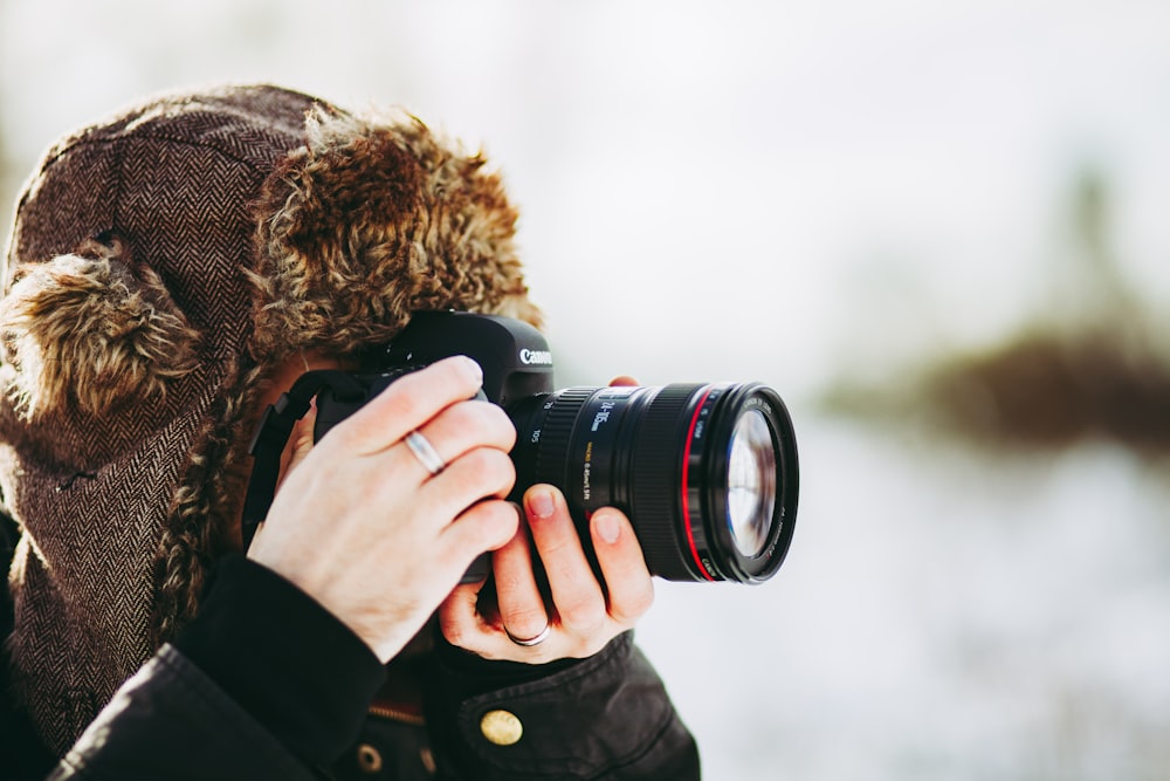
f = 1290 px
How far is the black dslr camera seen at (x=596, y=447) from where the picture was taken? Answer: 56.0 centimeters
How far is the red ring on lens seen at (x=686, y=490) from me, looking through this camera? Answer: 53.9 centimeters
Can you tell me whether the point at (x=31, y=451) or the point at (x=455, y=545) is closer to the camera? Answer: the point at (x=455, y=545)
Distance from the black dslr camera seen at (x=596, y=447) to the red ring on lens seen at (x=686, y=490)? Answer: 4.6 centimeters
